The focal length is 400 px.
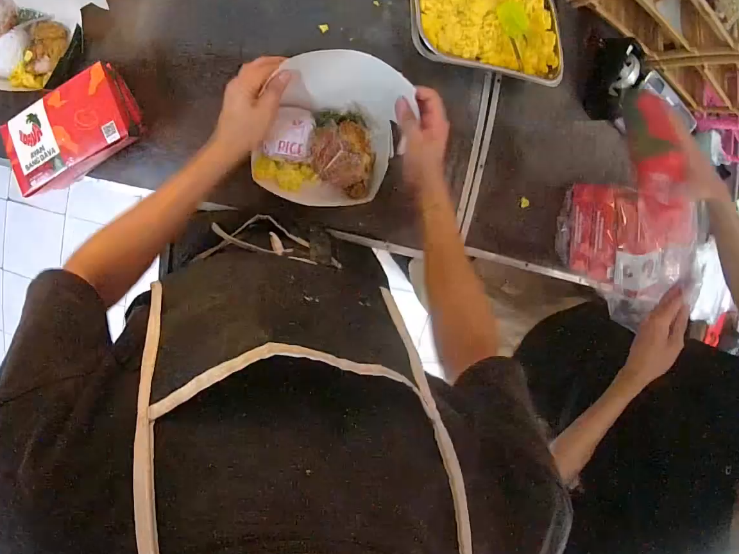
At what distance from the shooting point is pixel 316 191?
0.532m

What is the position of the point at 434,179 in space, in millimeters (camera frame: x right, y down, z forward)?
(81, -116, 465)

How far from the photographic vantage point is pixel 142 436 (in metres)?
0.157

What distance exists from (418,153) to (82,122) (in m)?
0.416

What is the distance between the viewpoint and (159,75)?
459 millimetres

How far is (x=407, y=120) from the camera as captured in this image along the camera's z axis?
0.456 m

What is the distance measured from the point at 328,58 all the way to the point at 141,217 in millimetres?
320

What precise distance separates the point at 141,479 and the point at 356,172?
480mm

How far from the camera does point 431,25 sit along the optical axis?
0.513 metres

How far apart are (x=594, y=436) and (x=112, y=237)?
67.1cm

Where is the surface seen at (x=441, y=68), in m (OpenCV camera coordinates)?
(0.131, -0.337, 0.580)

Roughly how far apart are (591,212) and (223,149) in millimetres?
656

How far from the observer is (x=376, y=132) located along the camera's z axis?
532 mm

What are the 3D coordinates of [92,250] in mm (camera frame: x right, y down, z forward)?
(-251, -19, 295)

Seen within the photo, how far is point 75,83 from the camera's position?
32.9 centimetres

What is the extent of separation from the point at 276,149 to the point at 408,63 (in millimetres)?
269

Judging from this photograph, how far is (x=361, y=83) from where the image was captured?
497 mm

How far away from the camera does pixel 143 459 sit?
148 millimetres
